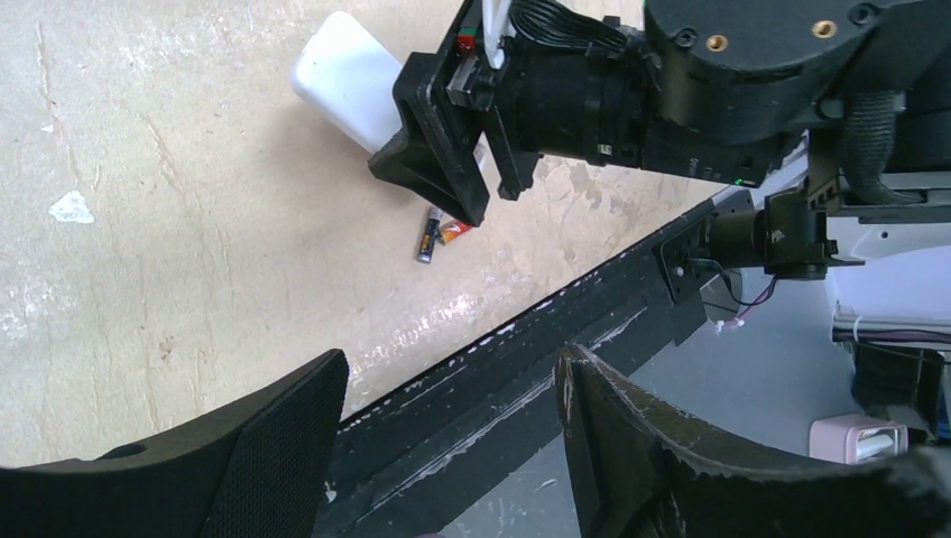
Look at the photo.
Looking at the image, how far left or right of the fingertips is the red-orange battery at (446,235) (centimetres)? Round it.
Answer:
2 left
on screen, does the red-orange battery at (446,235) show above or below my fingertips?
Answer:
above
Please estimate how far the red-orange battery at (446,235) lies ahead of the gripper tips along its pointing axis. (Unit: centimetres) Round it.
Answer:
18
